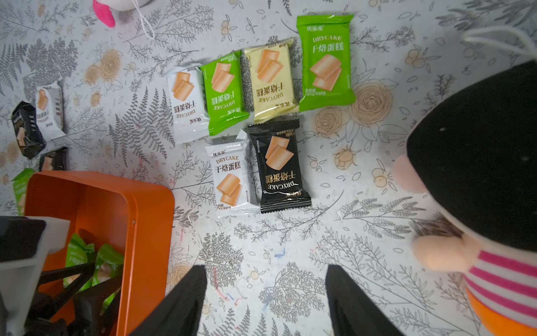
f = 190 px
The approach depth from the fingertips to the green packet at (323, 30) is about 15.4cm.
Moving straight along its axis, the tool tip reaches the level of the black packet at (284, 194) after 9.7cm.
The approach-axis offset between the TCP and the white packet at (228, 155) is 13.0cm.
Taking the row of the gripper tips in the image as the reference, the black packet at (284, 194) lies above it.
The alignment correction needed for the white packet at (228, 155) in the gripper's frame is 4.3cm left and 0.6cm up.
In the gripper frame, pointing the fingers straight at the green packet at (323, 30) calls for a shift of 5.3cm right and 11.7cm up.
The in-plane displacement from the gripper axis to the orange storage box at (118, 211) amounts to 21.5cm left and 8.7cm down.
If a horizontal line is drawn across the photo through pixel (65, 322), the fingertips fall above it.
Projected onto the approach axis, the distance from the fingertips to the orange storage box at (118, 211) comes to 15.3cm.
